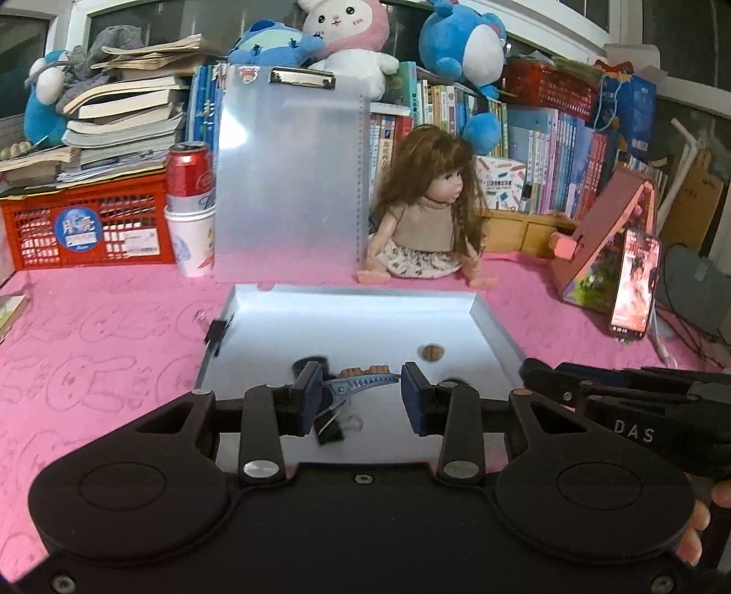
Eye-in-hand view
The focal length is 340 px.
The point at column 375, row 438 is at a depth of 25cm.
The scene depth at the point at column 283, row 351 is 33cm.
As for the point at column 548, row 60 and the point at column 267, row 97, the farther away is the point at column 548, row 60.
The camera is separated from the point at column 627, row 144 by 58cm.
The camera is separated from the point at column 344, row 346 by 35cm.
The actual distance between the point at column 267, row 97 and the point at column 283, row 351 is close to 35cm.
